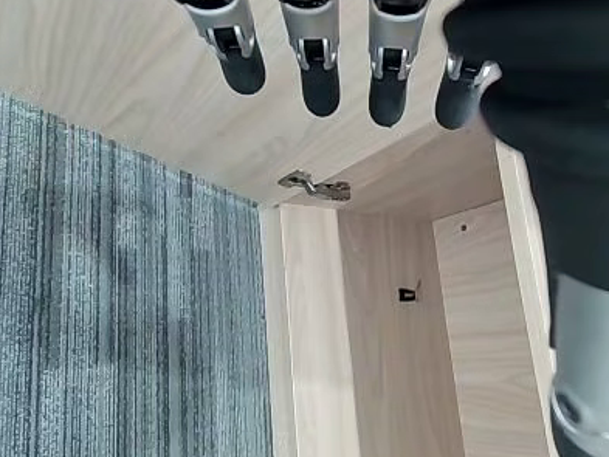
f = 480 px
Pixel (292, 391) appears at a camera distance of 66.9 centimetres.
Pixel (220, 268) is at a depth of 72.1 centimetres.
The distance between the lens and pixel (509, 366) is 76.8 centimetres.
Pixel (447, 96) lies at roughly 17.7 centimetres from the camera.
